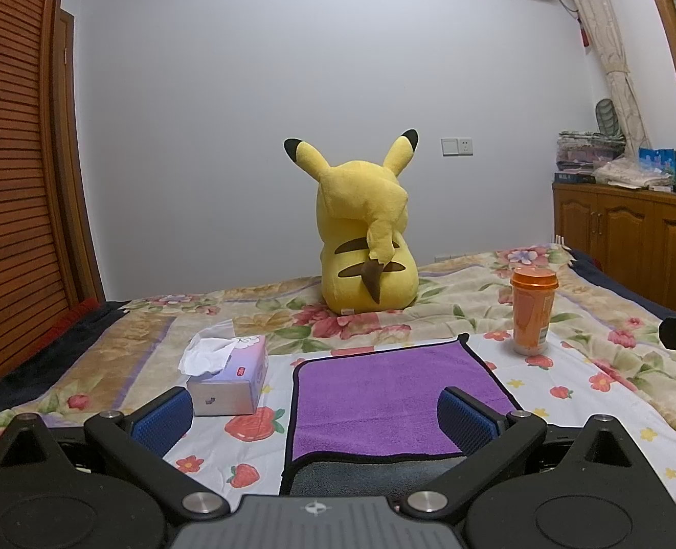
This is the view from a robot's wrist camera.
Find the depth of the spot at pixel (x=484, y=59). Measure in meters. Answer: 1.712 meters.
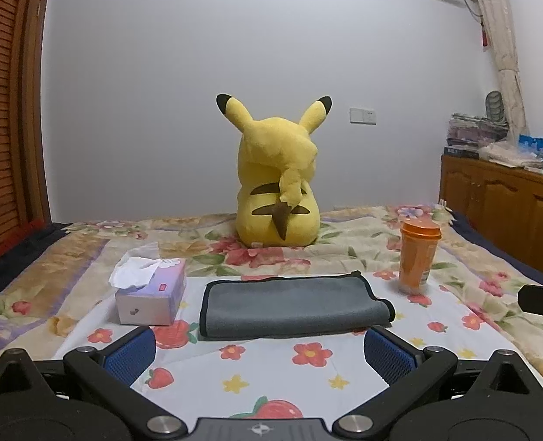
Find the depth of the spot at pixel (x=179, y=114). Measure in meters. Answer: 1.719 meters.
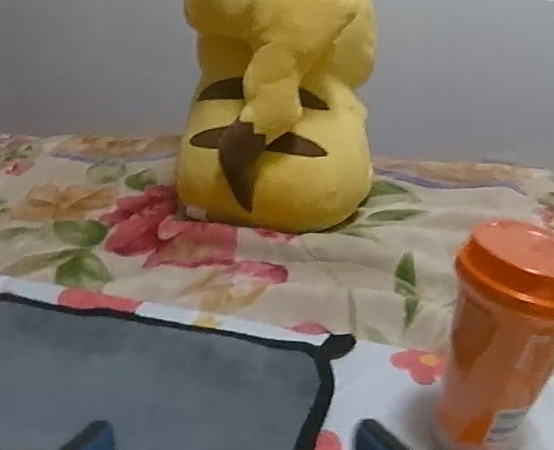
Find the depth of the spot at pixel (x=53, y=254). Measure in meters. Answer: 0.565 meters.
